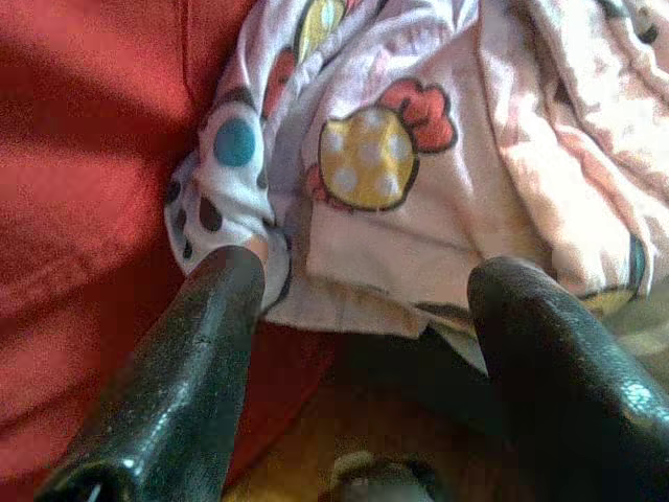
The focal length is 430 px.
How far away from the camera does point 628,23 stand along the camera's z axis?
0.21 meters

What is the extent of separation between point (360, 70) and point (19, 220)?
0.17m

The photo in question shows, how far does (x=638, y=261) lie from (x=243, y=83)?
200 mm

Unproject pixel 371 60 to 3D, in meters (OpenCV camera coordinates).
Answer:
(0.019, -0.101, 0.220)

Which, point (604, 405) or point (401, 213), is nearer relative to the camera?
point (604, 405)

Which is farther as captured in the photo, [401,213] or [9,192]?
[401,213]

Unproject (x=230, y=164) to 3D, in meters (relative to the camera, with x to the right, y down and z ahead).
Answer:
(-0.050, -0.041, 0.199)

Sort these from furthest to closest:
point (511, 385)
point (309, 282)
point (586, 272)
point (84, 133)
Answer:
point (309, 282) → point (586, 272) → point (84, 133) → point (511, 385)

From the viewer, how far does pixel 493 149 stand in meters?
0.20

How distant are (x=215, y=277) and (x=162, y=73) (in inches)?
5.46

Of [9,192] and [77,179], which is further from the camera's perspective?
[77,179]

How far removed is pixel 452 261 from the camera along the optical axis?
0.22 meters

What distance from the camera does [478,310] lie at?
0.10 meters

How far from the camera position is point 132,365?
0.206 feet

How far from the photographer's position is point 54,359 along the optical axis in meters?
0.20

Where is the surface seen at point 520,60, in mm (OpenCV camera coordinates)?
(93, -96, 208)

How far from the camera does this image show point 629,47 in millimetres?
214

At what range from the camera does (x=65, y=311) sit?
7.50 inches

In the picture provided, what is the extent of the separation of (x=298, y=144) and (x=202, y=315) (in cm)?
16.2

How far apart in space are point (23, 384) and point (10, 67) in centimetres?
14.5

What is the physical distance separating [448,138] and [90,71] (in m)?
0.15

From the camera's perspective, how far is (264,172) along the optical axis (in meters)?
0.21

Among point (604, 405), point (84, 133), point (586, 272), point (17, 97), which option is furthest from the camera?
point (586, 272)
